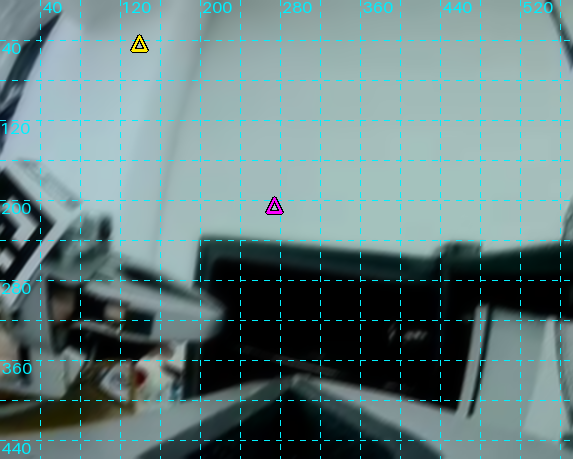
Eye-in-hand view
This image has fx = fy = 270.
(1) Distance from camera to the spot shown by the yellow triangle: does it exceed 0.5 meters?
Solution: Yep
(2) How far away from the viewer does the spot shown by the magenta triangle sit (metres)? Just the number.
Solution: 1.041
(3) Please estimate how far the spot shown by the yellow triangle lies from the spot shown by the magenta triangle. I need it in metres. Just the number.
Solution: 1.270
